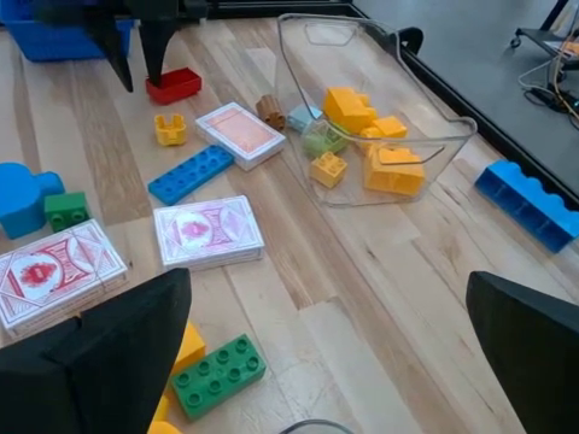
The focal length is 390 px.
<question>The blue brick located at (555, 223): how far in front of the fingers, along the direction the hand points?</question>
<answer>Roughly 32.5 centimetres.</answer>
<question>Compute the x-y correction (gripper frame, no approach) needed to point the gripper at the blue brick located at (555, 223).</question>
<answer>You'd move 29.0 centimetres right and 10.9 centimetres down.</answer>
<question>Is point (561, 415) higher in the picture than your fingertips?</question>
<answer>No.</answer>
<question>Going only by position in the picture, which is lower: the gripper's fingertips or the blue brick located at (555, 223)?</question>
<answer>In the picture, the gripper's fingertips appear lower than the blue brick located at (555, 223).</answer>
